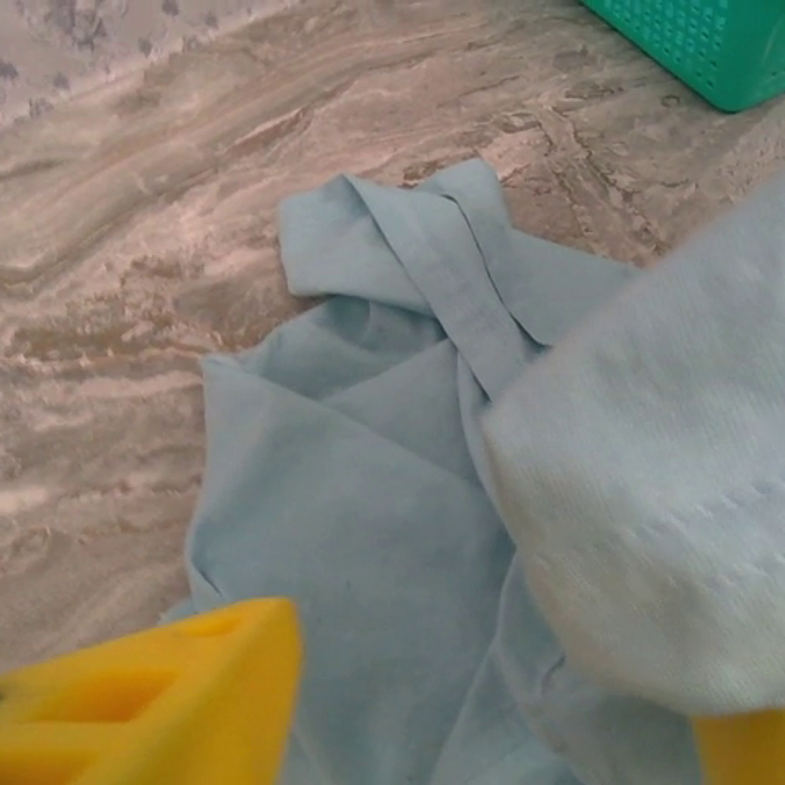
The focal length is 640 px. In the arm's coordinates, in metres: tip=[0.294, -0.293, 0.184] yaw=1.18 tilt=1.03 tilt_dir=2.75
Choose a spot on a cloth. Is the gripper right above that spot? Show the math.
Cloth: pixel (743, 473)
Spot straight below the gripper: (490, 735)
Offset right in the picture ≈ 0.023 m
Offset up in the picture ≈ 0.004 m
Picture right, in the arm's axes = (cos(yaw), sin(yaw)) = (cos(1.18), sin(1.18)) = (0.381, 0.925)
Picture up, in the arm's axes = (-sin(yaw), cos(yaw)) = (-0.925, 0.381)
Move = offset right * picture right + offset up * picture up = 0.023 * (0.381, 0.925) + 0.004 * (-0.925, 0.381) = (0.005, 0.023) m
New position = tip + move = (0.294, -0.293) + (0.005, 0.023) = (0.299, -0.270) m
Length of the move = sqrt(0.005^2 + 0.023^2) = 0.024 m
Lined up (within 0.02 m)? 0.024 >= 0.02, so no
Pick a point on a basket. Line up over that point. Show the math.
Basket: pixel (740, 53)
Spot straight below the gripper: (490, 735)
Offset right in the picture ≈ 0.145 m
Offset up in the picture ≈ 0.347 m
Picture right, in the arm's axes = (cos(yaw), sin(yaw)) = (cos(1.18), sin(1.18)) = (0.381, 0.925)
Picture up, in the arm's axes = (-sin(yaw), cos(yaw)) = (-0.925, 0.381)
Move = offset right * picture right + offset up * picture up = 0.145 * (0.381, 0.925) + 0.347 * (-0.925, 0.381) = (-0.266, 0.266) m
New position = tip + move = (0.294, -0.293) + (-0.266, 0.266) = (0.028, -0.027) m
Length of the move = sqrt((-0.266)^2 + 0.266^2) = 0.376 m
Lined up already (within 0.02 m)? 0.376 >= 0.02, so no
